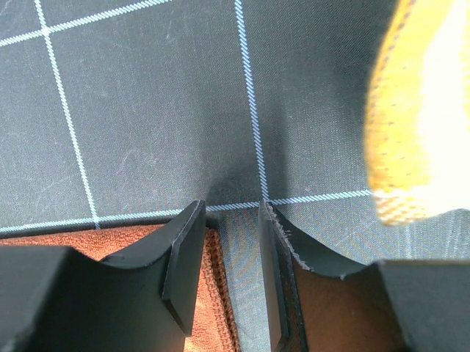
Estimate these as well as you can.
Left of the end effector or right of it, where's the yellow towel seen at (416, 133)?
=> right
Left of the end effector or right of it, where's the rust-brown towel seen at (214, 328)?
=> left
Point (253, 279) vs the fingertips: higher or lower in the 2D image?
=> lower
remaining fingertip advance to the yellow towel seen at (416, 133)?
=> 1.7 cm
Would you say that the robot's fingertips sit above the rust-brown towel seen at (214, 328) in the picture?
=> yes
